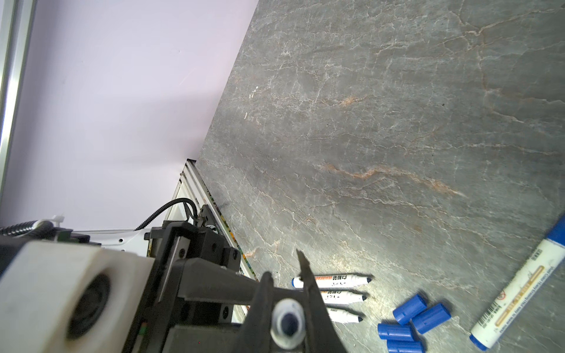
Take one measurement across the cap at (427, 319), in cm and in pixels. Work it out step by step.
Physical span ≈ 3.5 cm
Edge pixels: (414, 327), (446, 309)
Span in the image = sqrt((446 - 414)^2 + (327 - 309)^2) = 37 px
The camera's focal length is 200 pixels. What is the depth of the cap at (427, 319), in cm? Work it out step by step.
Depth = focal length * physical span / span in the image = 200 * 3.5 / 37 = 18.9 cm
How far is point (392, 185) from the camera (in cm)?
24.8
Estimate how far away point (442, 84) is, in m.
0.230
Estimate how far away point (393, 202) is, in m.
0.245
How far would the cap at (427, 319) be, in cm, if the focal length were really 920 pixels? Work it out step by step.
Depth = focal length * physical span / span in the image = 920 * 3.5 / 37 = 87.0 cm
